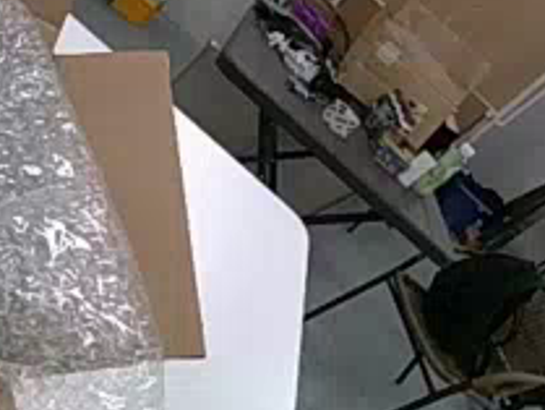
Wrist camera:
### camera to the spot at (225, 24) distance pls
Looks like 348.4 cm.

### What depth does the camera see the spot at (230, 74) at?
I'd say 125.5 cm.

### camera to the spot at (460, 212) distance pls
Close to 442.4 cm.

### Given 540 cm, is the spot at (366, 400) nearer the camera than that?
Yes

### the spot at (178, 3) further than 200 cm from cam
Yes

